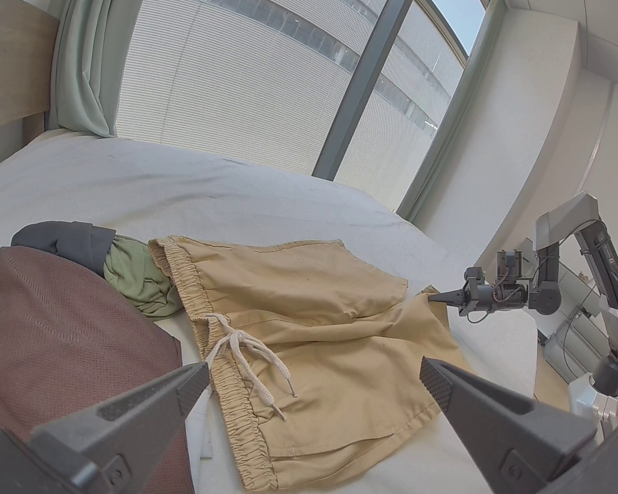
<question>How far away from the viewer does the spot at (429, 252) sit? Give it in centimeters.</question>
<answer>95.8 centimeters.</answer>
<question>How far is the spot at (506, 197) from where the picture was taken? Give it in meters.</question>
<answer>1.481 meters.</answer>
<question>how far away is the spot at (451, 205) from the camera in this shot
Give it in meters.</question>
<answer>1.834 meters.</answer>
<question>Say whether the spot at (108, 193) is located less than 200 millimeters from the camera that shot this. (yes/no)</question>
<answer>No.</answer>
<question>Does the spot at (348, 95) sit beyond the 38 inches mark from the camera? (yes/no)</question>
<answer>Yes.</answer>
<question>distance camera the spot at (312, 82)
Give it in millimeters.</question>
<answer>1175 millimeters.</answer>
